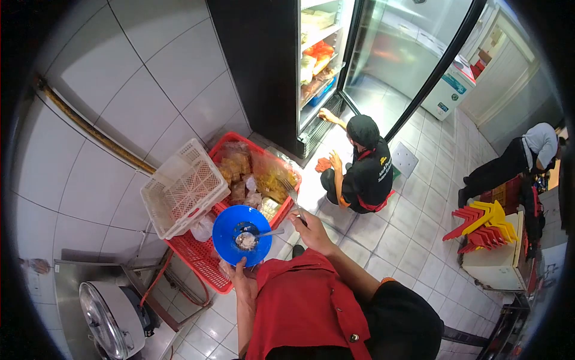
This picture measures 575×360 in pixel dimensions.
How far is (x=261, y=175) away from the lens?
116.7cm

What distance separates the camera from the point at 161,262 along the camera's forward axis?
4.191 ft

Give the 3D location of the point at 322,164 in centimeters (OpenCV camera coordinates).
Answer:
(26.4, -19.5, 157.3)

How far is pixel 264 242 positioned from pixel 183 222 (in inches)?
22.65

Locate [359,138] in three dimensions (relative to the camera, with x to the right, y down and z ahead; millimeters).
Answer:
(359, -258, 918)

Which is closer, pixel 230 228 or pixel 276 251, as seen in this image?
pixel 230 228

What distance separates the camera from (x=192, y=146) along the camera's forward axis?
3.065 ft

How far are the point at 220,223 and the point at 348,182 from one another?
0.818 meters

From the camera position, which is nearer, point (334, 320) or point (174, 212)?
point (334, 320)

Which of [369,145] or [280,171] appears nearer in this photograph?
[369,145]

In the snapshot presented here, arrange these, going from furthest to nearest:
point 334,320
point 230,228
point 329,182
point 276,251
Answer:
point 276,251 > point 329,182 > point 230,228 > point 334,320

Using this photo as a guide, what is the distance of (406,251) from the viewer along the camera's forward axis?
1.365 meters

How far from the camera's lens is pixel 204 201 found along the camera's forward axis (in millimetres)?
820

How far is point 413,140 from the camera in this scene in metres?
1.676

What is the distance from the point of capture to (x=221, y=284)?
0.953 m

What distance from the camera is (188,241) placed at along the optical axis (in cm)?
118.1

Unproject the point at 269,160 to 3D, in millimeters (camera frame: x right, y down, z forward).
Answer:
(-132, -157, 1087)

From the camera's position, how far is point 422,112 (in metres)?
1.840

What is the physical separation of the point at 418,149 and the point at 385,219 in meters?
0.932

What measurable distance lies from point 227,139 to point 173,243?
2.838 ft

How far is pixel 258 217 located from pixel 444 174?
215.7 centimetres

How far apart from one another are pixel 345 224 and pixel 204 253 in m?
1.143

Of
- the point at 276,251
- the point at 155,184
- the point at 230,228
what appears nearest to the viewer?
the point at 230,228
